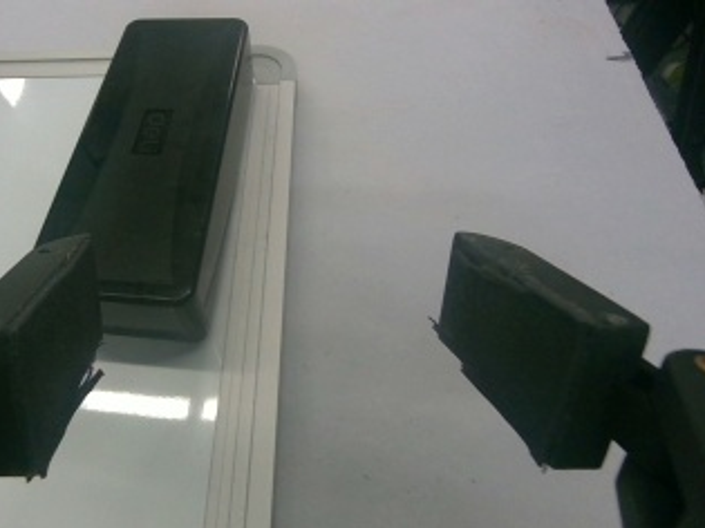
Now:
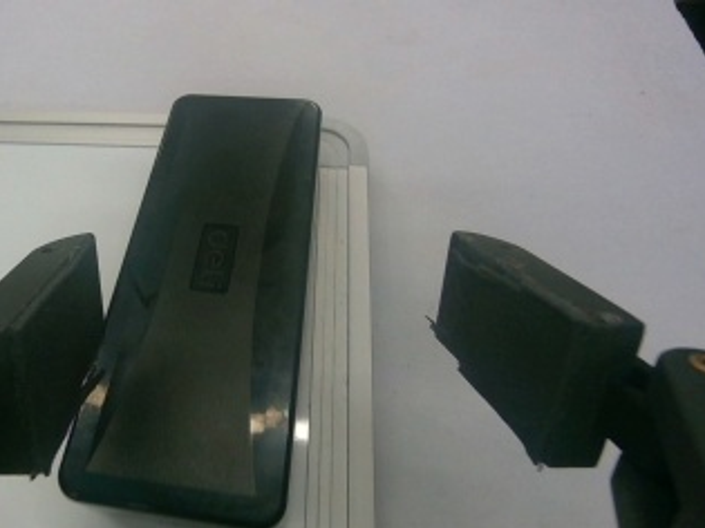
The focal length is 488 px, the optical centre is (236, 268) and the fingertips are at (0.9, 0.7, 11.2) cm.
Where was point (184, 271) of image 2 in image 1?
[128, 141]
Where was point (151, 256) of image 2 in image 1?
[101, 133]
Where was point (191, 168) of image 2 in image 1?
[136, 72]
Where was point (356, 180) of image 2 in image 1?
[285, 91]
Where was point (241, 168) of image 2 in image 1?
[178, 71]
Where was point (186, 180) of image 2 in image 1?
[132, 80]
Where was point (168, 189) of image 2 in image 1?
[117, 87]
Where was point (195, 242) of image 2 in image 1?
[138, 122]
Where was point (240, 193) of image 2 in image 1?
[177, 90]
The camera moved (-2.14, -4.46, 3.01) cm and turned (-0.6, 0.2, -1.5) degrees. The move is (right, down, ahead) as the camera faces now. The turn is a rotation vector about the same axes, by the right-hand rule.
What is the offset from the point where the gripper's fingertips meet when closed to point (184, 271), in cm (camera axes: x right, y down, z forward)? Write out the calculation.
In image 1: (128, 141)
Lens distortion: small
With the camera's turn undone = (128, 141) rotated by (0.6, -0.2, 1.5) degrees = (129, 133)
Shift in y = 133 − 271 = -138 px
Pixels from centre = 133 − 268 = -135 px
Depth = (focal length × move down − pixels from centre × move ahead) ÷ shift = (488 × (-4.46) − (-135) × 3.01) ÷ (-138) = (-2176.48 − (-406.35)) ÷ (-138) = -1770.13 ÷ (-138) = 12.8 cm
Right of the camera = (x − centre x) × depth ÷ focal length = (184 − 236) × 12.8 ÷ 488 = -1.4 cm
Down from the camera = (y − centre y) × depth ÷ focal length = (271 − 268) × 12.8 ÷ 488 = 0.1 cm
From the fingertips = (right, down, depth) − fingertips = (-1.4, 0.1, 12.8) − (0.9, 0.7, 11.2) = (-2.3, -0.6, 1.6) cm
Would closing now pinch that exact spot? no
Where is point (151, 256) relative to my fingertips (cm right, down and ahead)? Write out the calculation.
In image 1: (101, 133)
Lens distortion: small
With the camera's turn undone = (101, 133) rotated by (0.6, -0.2, 1.5) degrees = (102, 124)
Shift in y = 124 − 256 = -132 px
Pixels from centre = 124 − 268 = -144 px
Depth = (focal length × move down − pixels from centre × move ahead) ÷ shift = (488 × (-4.46) − (-144) × 3.01) ÷ (-132) = (-2176.48 − (-433.44)) ÷ (-132) = -1743.04 ÷ (-132) = 13.2 cm
Right of the camera = (x − centre x) × depth ÷ focal length = (151 − 236) × 13.2 ÷ 488 = -2.3 cm
Down from the camera = (y − centre y) × depth ÷ focal length = (256 − 268) × 13.2 ÷ 488 = -0.3 cm
From the fingertips = (right, down, depth) − fingertips = (-2.3, -0.3, 13.2) − (0.9, 0.7, 11.2) = (-3.2, -1.0, 2.0) cm
Would closing now pinch that exact spot? no
